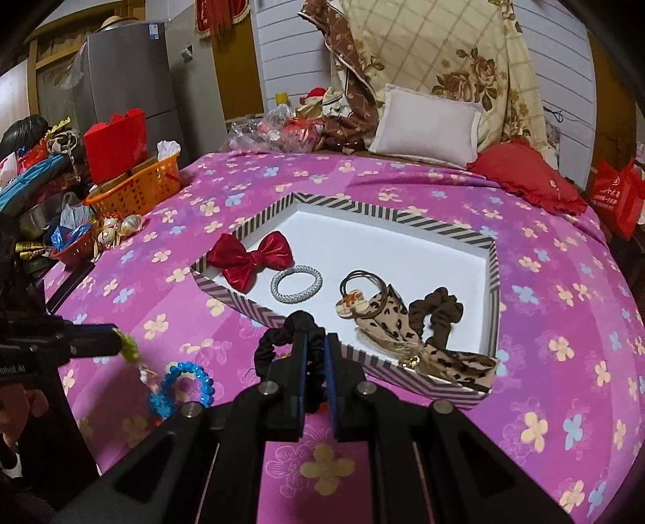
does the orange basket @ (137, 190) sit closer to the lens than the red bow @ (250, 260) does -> nope
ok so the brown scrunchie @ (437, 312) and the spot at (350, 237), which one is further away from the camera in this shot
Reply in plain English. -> When the brown scrunchie @ (437, 312) and the spot at (350, 237) are compared by camera distance, the farther is the spot at (350, 237).
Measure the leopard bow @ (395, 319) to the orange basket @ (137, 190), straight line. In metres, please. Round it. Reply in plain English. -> As the crow flies, the leopard bow @ (395, 319) to the orange basket @ (137, 190) is 0.68m.
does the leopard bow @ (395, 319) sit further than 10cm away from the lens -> yep
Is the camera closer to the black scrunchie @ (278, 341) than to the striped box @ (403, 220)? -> yep
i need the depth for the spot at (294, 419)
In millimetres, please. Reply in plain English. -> The z-distance from the camera to the spot at (294, 419) is 66mm.
